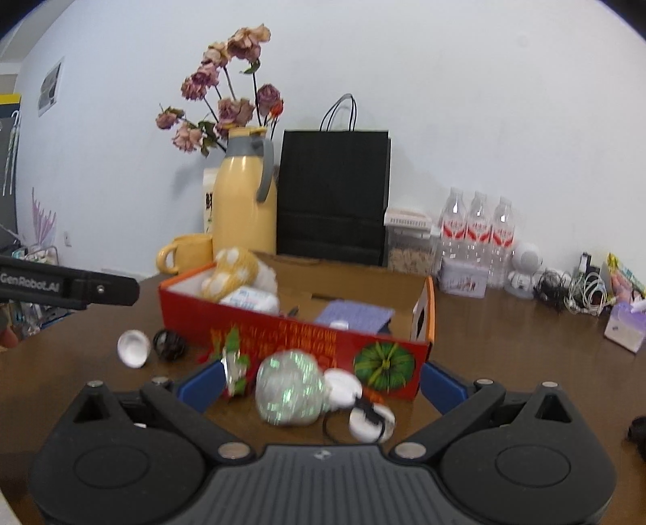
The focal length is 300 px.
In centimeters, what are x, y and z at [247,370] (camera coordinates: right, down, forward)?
(-7.5, 7.7, 28.2)

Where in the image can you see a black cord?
(369, 419)

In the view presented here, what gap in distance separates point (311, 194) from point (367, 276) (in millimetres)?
280

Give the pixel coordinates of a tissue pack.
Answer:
[626,326]

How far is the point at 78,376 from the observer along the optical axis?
0.26 metres

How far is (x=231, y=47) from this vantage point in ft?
1.34

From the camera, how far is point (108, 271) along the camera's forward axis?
112.4 centimetres

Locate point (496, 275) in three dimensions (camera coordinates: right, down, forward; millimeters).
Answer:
(423, -38, 648)

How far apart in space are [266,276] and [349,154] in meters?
0.34

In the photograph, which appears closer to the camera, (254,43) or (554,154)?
(254,43)

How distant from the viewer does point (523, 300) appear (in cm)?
59.1

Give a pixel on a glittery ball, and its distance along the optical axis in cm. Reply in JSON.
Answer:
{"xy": [290, 387], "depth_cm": 22.6}

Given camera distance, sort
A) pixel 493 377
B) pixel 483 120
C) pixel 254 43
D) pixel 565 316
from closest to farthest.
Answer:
pixel 493 377
pixel 254 43
pixel 565 316
pixel 483 120

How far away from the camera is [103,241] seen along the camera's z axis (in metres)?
1.08

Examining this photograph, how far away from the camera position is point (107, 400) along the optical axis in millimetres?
66

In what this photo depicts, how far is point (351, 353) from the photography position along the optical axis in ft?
0.92

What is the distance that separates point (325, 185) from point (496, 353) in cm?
48.9

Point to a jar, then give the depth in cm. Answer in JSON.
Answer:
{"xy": [407, 242], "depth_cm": 61.5}

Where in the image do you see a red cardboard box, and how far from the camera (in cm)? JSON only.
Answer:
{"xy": [307, 334], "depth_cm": 28.8}

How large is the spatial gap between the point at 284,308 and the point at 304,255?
9.81 inches

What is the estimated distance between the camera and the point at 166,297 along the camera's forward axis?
0.34 meters

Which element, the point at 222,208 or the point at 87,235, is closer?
the point at 222,208
